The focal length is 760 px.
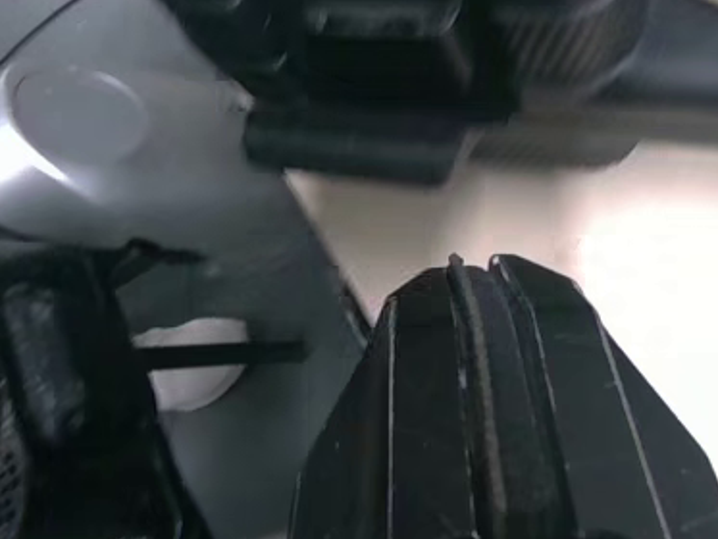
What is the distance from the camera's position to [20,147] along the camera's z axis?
30.5cm

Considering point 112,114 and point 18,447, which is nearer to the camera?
point 18,447

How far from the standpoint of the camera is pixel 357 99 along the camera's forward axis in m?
0.102

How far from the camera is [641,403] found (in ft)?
0.215

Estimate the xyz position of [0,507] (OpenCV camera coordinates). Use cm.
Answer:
(-9.7, 6.4, 22.1)

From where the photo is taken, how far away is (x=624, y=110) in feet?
0.295

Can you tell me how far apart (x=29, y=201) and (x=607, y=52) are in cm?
27.2

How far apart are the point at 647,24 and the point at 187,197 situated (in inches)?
11.24

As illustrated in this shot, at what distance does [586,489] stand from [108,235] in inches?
11.52

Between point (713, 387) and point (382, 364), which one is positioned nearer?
point (382, 364)

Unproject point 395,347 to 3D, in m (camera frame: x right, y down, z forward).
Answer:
(0.003, 0.007, 0.071)

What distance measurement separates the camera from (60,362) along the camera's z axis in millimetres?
243

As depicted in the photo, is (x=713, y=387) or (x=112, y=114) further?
(x=112, y=114)

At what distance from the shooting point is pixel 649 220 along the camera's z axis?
12.0 cm

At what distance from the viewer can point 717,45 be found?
0.265ft

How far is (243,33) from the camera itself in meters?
0.099

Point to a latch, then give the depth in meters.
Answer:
(364,52), 0.092 meters

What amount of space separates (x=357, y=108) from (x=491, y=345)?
0.045 metres
